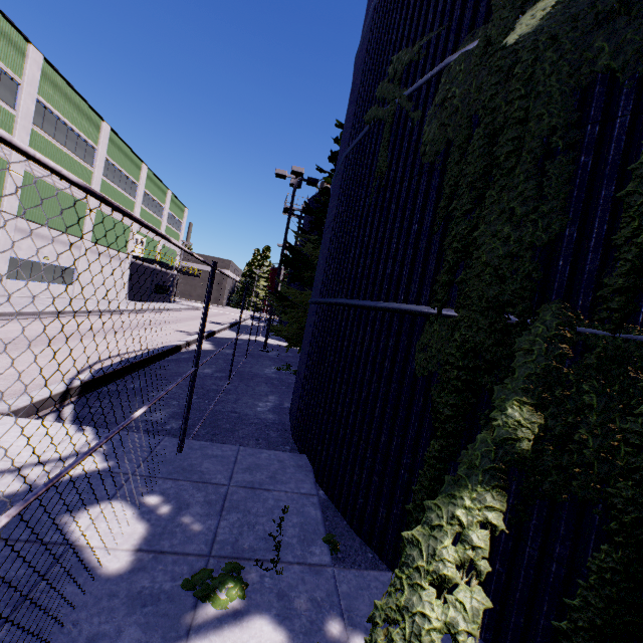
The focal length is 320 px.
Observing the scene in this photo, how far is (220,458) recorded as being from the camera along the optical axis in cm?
507

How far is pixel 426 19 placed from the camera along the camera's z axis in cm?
454

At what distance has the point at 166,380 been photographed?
31.5 feet

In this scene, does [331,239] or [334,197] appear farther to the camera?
[334,197]

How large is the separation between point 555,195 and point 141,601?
4758mm

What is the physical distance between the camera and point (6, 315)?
14234mm

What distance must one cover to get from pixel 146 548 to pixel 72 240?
30633 millimetres

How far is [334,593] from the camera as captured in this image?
118 inches

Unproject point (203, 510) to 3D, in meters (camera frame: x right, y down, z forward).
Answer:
(-1.39, 2.23, 3.79)

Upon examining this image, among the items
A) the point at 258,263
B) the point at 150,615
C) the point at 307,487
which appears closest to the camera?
the point at 150,615

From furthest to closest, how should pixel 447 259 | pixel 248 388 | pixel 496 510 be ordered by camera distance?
pixel 248 388 → pixel 447 259 → pixel 496 510

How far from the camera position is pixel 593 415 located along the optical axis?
242 cm

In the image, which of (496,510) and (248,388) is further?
(248,388)

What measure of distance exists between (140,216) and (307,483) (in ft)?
132

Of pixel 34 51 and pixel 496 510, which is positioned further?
pixel 34 51

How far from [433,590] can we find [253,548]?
89.5 inches

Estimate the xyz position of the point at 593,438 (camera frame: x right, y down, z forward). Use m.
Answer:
(2.02, 0.87, 2.39)

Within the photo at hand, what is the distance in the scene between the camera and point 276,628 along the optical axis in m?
2.57

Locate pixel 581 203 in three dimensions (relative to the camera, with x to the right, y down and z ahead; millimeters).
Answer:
(2168, -985, 2684)

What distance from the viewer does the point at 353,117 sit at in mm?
6676

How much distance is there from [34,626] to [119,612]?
515mm

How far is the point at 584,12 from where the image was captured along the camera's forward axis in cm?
277

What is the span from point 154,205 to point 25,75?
69.2ft
